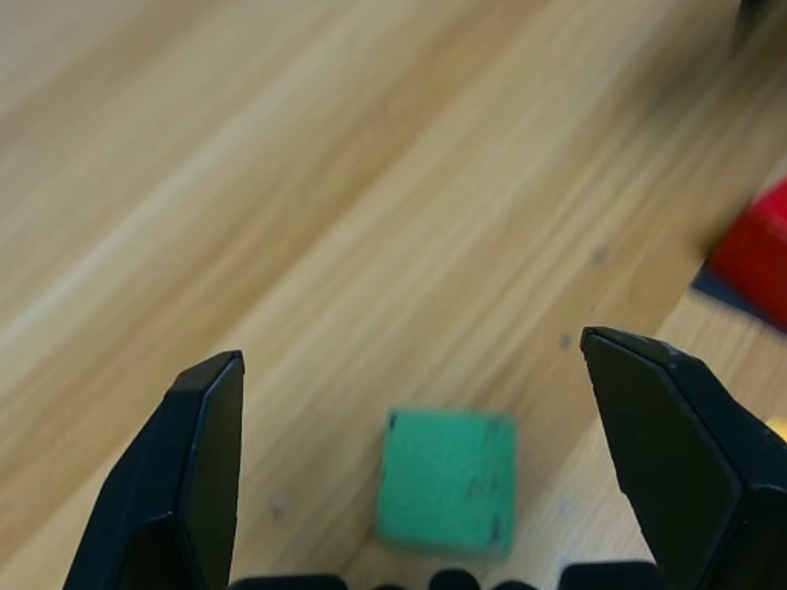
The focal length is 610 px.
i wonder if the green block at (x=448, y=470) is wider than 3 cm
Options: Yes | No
Yes
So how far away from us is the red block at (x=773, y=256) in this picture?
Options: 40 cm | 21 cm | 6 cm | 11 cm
21 cm
